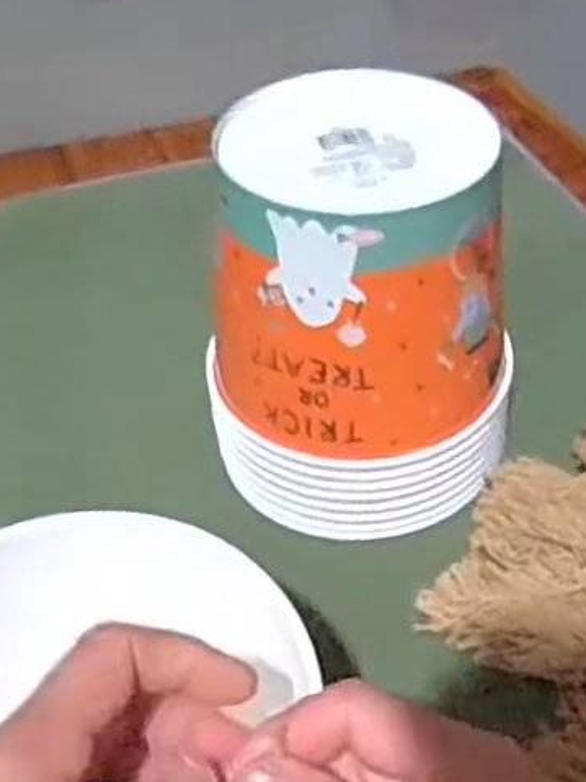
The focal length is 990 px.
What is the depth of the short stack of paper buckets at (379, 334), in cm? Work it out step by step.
Endpoints: (362, 70), (359, 541)
True span ~ 24.3 cm
Apparent span = sqrt((362 - 359)**2 + (541 - 70)**2) = 471 px
Distance = focal length * true span / apparent span = 990 * 24.3 / 471 = 51.1 cm
